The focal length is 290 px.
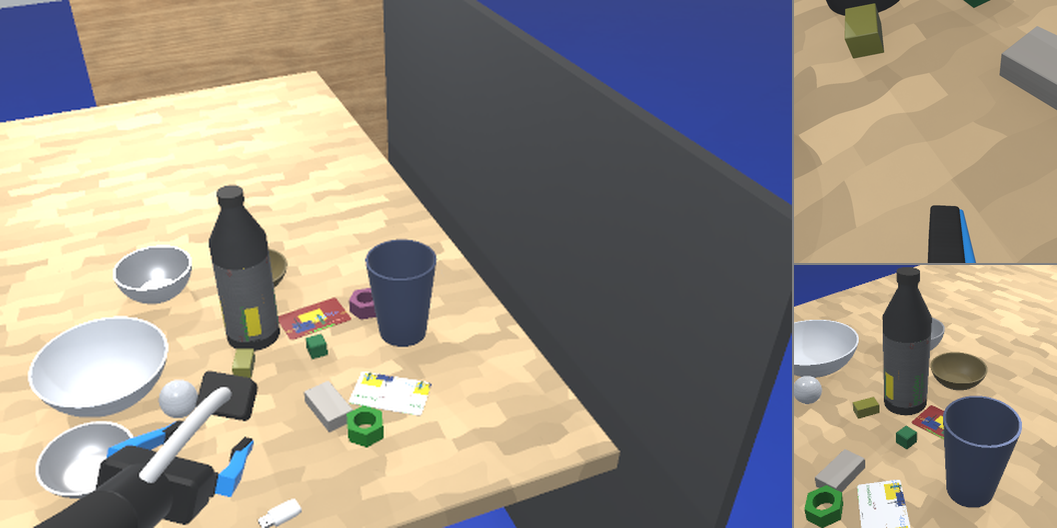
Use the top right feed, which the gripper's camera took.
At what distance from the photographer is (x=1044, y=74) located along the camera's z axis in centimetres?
14.9

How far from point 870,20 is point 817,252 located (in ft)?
0.471

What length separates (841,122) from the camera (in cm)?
17.2

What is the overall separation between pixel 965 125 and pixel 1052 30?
0.317 ft

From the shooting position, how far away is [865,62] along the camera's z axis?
199mm

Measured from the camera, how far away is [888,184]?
0.476 feet

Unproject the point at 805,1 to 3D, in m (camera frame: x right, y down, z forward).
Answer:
(-0.101, -0.110, 0.254)

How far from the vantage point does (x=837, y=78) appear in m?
0.194

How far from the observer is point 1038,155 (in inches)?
5.61

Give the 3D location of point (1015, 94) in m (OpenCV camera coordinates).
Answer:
(0.052, -0.021, 0.167)

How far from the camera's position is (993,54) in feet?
0.616

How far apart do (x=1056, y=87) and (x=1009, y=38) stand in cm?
6.4

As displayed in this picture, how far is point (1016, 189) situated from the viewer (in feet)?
0.441

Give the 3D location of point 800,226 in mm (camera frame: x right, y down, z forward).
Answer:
(-58, 44, 139)

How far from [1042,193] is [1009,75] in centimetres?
7.1

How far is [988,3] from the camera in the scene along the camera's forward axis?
0.220 meters
